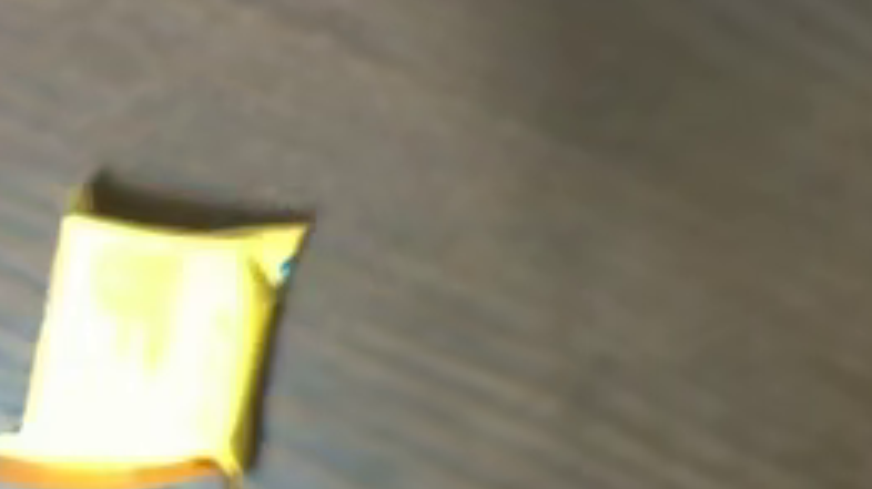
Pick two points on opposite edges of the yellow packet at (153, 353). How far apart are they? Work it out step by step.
Real span ≈ 5.5 cm
Edges: (43, 326), (259, 380)
Span in the image = √((259 − 43)² + (380 − 326)²) = 223 px
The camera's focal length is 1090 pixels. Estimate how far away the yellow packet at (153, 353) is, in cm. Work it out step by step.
Depth = focal length × real span / span in the image = 1090 × 5.5 / 223 = 26.9 cm
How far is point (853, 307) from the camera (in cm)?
34.6
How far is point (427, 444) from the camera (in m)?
0.31
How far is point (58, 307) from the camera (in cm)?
27.1
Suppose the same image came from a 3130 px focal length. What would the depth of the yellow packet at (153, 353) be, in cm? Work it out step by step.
Depth = focal length × real span / span in the image = 3130 × 5.5 / 223 = 77.2 cm
